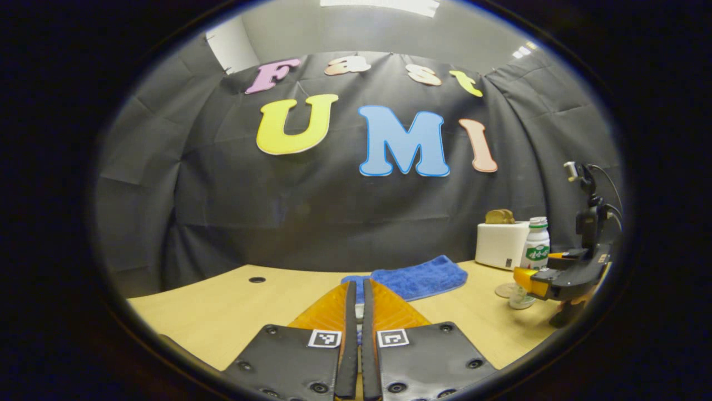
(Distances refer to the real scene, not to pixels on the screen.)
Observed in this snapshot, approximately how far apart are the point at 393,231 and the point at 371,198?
0.499 feet

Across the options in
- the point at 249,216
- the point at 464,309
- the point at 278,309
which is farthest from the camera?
the point at 249,216

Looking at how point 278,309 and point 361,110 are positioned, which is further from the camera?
point 361,110

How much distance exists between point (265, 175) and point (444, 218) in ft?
2.284

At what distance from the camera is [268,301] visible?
0.338 metres

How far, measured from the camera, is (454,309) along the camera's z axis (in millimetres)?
273

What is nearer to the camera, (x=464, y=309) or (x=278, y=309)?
(x=464, y=309)

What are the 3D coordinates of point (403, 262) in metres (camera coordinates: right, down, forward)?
(0.175, 0.237, 0.606)

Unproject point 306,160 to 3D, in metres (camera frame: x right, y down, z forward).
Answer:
(-0.177, -0.181, 0.600)

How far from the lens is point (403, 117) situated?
642 mm

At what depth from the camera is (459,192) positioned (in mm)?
622

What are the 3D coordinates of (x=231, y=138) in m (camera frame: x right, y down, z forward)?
(-0.555, -0.338, 0.593)

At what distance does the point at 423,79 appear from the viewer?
0.684 metres

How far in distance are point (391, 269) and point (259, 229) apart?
51.6cm

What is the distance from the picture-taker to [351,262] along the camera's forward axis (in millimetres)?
606

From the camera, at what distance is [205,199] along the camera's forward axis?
55.9cm

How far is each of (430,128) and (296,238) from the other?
2.404ft

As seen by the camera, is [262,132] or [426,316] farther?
[262,132]

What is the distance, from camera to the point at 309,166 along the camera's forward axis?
1.970 ft

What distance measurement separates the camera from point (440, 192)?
0.621 m

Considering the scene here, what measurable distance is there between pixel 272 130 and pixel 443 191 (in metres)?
0.734

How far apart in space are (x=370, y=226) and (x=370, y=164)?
0.818 feet

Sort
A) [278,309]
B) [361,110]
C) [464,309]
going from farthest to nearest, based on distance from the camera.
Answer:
1. [361,110]
2. [278,309]
3. [464,309]
